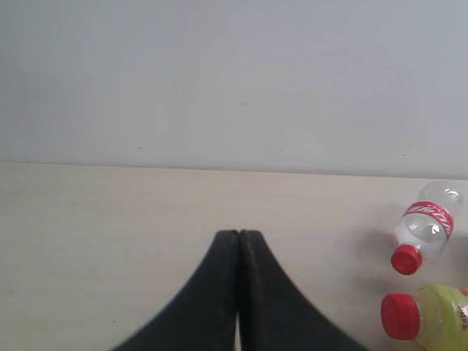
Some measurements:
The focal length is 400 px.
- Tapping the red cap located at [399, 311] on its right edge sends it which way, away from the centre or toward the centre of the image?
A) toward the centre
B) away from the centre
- A
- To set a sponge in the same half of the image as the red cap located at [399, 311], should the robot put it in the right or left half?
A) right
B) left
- A
